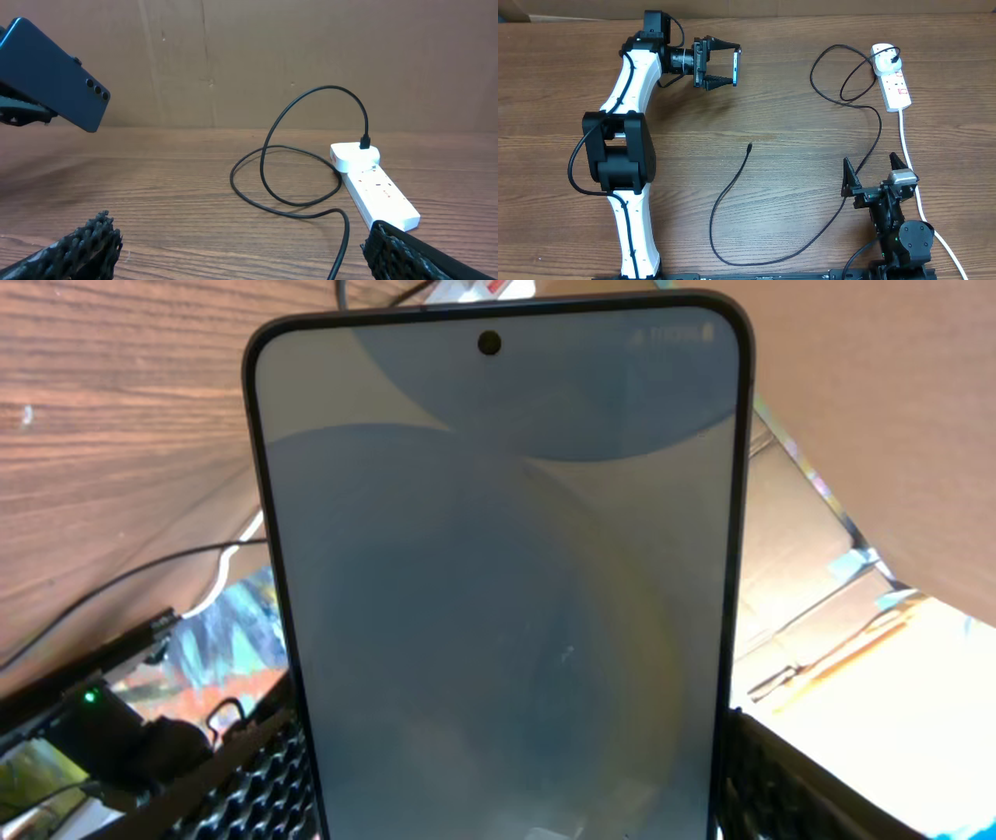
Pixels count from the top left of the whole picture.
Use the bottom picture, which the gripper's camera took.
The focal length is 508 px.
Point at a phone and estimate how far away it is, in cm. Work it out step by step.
Position in the image: (498, 575)
Edge pixels: (273, 564), (740, 564)
Span in pixels = 740 - 273 = 467 px
Physical span ≈ 7.7 cm
Depth = focal length × physical span / span in pixels = 508 × 7.7 / 467 = 8.4 cm
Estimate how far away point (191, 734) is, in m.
0.499
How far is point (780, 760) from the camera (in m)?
0.073
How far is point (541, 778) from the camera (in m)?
0.094
